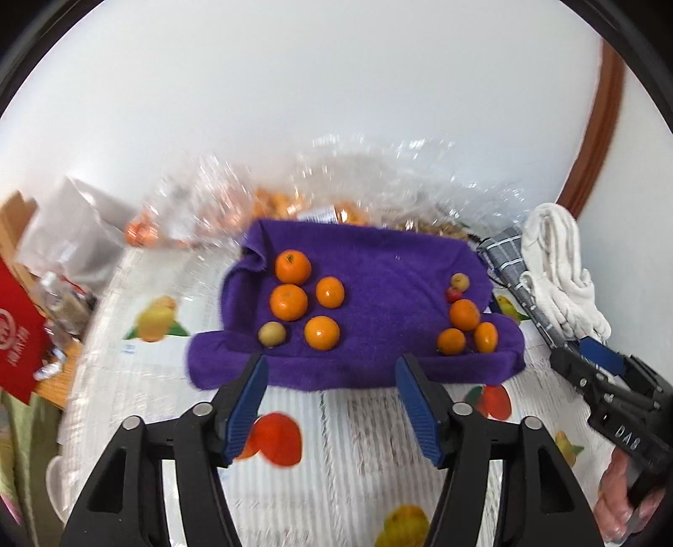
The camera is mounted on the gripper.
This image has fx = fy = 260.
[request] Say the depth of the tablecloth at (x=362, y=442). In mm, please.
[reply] 205
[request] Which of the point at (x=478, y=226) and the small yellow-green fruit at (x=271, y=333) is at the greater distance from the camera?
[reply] point at (x=478, y=226)
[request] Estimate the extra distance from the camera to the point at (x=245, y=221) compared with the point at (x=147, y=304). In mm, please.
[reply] 61
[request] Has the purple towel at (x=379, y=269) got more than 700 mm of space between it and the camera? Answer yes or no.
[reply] no
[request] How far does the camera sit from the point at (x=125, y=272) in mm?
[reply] 287
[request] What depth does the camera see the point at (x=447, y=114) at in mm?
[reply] 335
